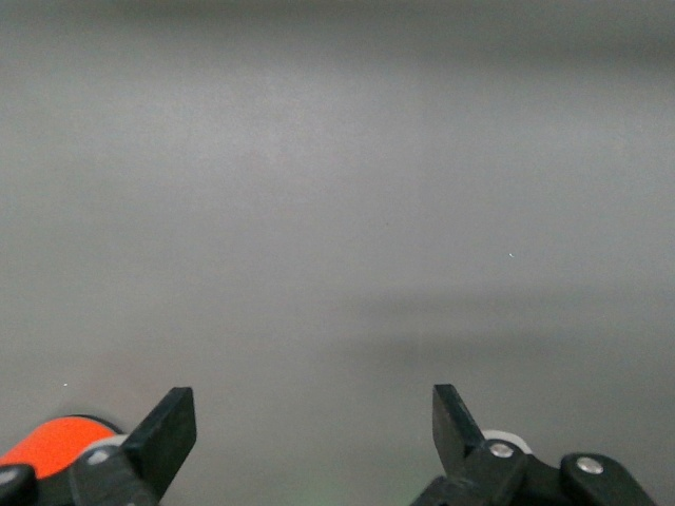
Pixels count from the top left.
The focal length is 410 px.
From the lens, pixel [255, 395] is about 25.5 in away.
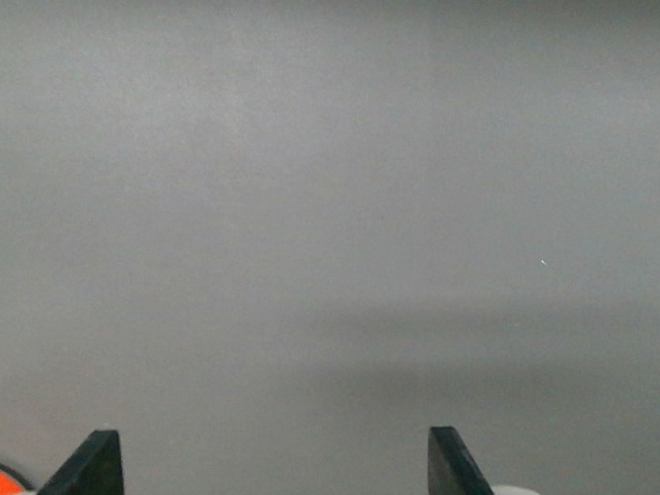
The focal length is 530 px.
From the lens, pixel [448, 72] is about 22.7 in away.
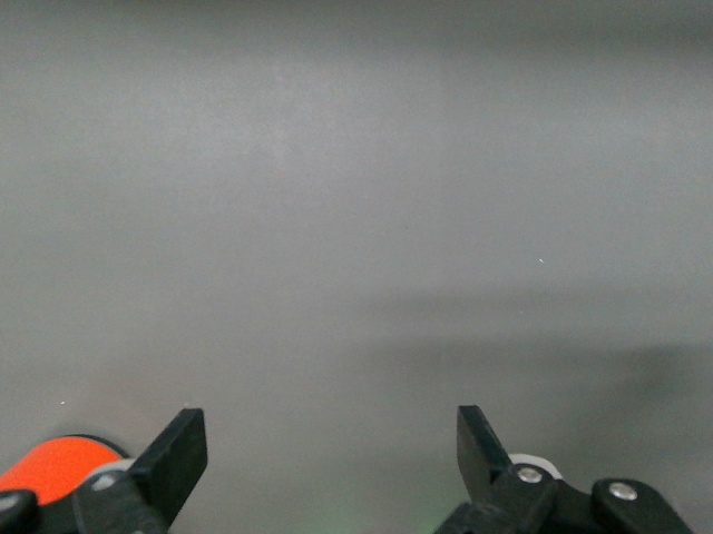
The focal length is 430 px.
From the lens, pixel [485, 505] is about 3.6 in away.
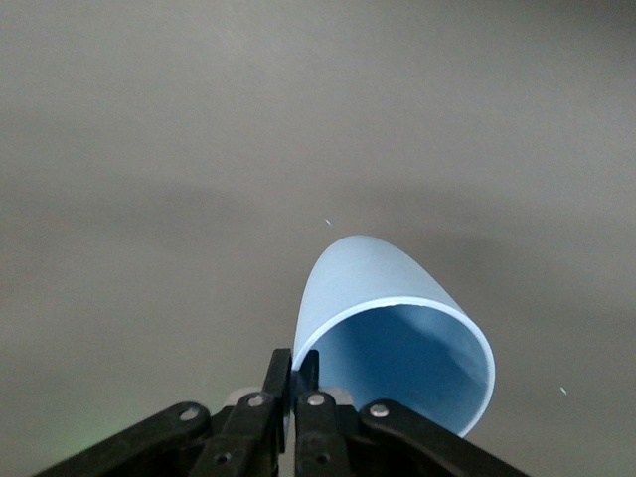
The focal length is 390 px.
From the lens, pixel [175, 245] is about 19.9 in away.
